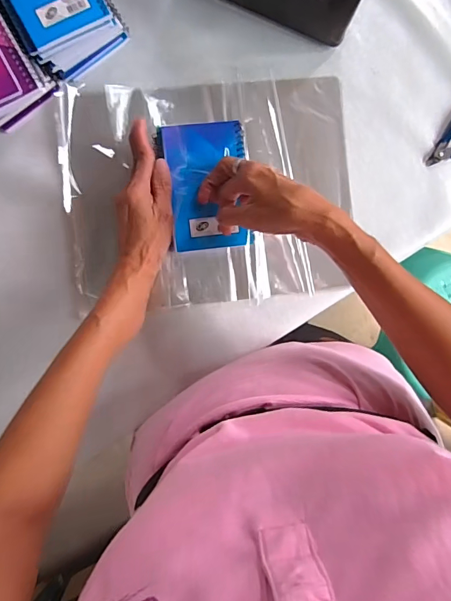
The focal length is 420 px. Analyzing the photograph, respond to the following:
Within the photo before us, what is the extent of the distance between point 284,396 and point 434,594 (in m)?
0.199

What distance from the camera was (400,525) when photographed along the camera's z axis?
195 millimetres

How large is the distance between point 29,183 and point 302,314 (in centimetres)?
35.4

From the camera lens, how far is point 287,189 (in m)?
0.345

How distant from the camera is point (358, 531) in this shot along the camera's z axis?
200 mm

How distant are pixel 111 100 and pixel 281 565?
460 mm

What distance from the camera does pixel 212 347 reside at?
516 mm

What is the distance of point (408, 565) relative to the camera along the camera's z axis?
0.178 metres

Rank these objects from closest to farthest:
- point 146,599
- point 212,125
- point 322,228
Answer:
point 146,599 → point 322,228 → point 212,125

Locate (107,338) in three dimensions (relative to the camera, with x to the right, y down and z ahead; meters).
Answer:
(-0.103, 0.031, 0.378)

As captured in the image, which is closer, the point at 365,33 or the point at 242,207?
the point at 242,207

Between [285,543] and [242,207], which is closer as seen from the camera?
[285,543]

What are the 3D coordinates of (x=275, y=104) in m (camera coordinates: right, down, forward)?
(0.053, -0.208, 0.426)

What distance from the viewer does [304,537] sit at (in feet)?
0.683

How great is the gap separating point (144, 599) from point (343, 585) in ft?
0.273

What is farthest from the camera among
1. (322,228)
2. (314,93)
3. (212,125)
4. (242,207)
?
(314,93)

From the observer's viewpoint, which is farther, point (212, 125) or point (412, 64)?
point (412, 64)

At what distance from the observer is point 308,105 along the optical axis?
48.3cm

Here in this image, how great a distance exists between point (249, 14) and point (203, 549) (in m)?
0.531

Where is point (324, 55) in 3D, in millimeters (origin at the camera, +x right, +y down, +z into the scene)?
(121, -301, 484)

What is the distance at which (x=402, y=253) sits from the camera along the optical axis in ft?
1.689

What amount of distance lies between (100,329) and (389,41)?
0.487m

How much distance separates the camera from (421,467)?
0.215 m
